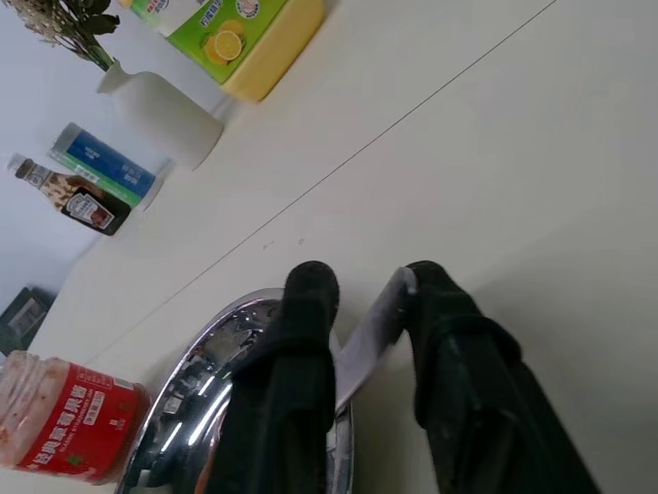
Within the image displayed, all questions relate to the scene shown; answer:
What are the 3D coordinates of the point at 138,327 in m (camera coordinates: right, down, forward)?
(-0.164, 0.070, 0.360)

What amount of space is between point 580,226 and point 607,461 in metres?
0.06

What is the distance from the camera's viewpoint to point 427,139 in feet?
0.64

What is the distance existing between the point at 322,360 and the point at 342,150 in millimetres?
201

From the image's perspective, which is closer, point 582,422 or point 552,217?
point 582,422

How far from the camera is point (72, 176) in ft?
2.22

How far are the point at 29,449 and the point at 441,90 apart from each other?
0.928 ft

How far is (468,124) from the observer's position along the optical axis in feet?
0.59

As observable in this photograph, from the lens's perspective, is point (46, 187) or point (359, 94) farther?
point (46, 187)

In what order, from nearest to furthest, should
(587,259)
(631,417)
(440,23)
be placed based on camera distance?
(631,417) < (587,259) < (440,23)

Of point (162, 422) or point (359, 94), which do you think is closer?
point (162, 422)

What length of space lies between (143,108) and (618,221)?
0.48 metres

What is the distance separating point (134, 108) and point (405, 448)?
1.541ft

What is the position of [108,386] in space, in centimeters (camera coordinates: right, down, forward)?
(-12.6, 8.1, 23.7)

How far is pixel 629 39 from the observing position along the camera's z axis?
0.458 ft

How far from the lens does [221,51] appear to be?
1.321ft

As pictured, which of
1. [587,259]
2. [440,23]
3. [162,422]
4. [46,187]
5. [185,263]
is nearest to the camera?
[587,259]

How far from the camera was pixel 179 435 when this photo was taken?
0.20m

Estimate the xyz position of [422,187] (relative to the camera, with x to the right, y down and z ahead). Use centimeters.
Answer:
(4.3, -2.7, 17.9)

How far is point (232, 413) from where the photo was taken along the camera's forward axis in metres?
0.06

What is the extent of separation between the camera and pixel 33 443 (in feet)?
0.69

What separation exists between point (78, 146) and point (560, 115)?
605 mm

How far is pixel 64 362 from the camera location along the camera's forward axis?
0.763ft
